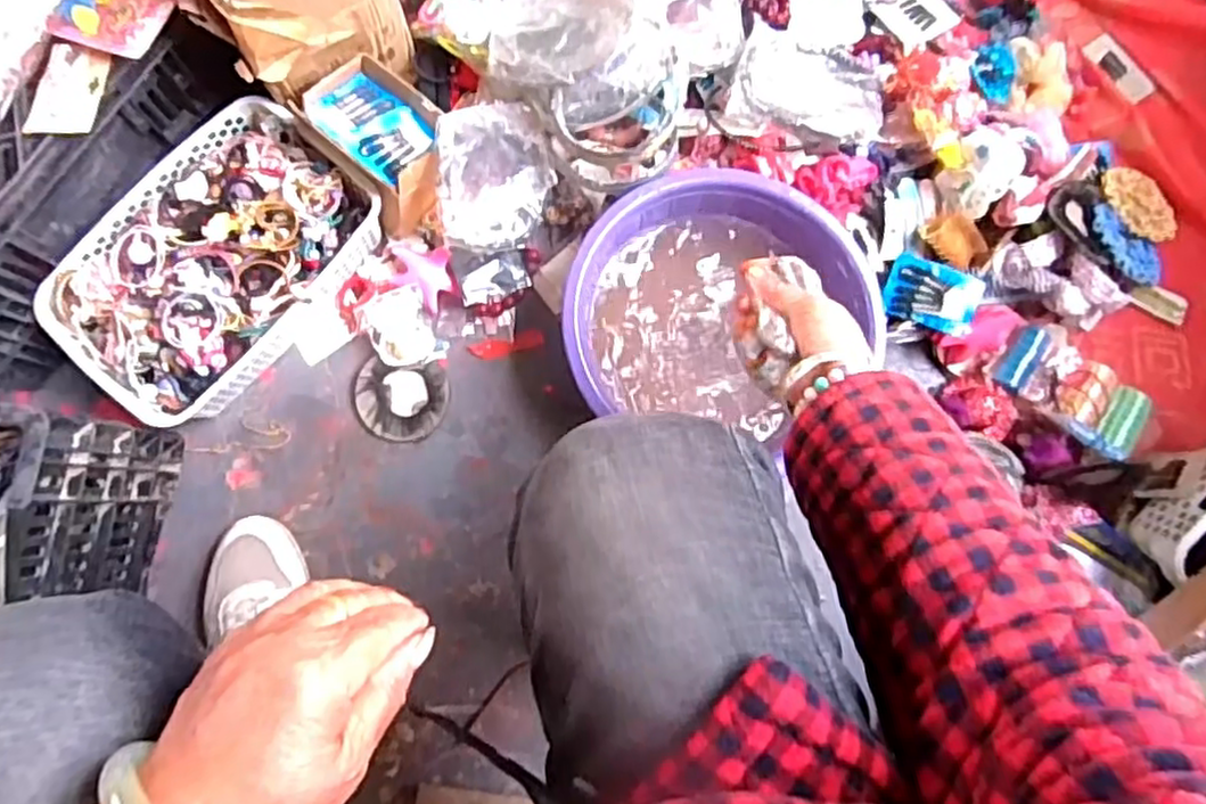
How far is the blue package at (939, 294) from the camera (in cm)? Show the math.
Endpoints: (885, 281), (976, 311)
Actual span: about 9.8 cm
Apparent span = sqrt((976 - 885)^2 + (311 - 281)^2) = 96 px
Focal length: about 770 px
Depth = focal length * actual span / apparent span = 770 * 9.8 / 96 = 78.6 cm
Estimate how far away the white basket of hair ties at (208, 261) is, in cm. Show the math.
Endpoints: (92, 381), (330, 145)
Actual span: about 32.9 cm
Apparent span = sqrt((330 - 92)^2 + (381 - 145)^2) = 335 px
Depth = focal length * actual span / apparent span = 770 * 32.9 / 335 = 75.6 cm
